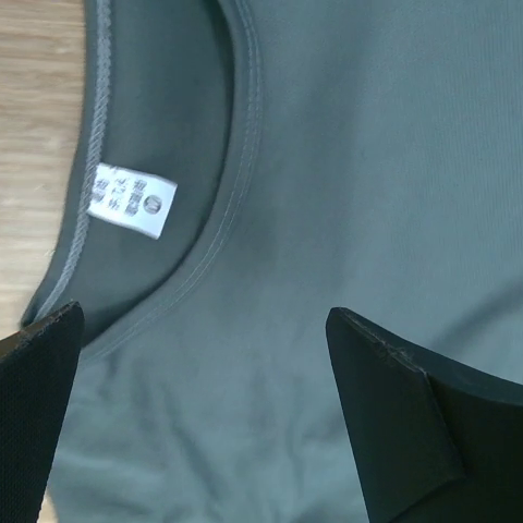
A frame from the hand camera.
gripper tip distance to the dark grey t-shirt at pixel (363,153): 3.6 inches
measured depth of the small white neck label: 6.8 inches
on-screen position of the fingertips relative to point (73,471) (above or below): above
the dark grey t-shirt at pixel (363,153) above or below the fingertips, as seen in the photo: above
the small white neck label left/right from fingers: left by 1.3 inches
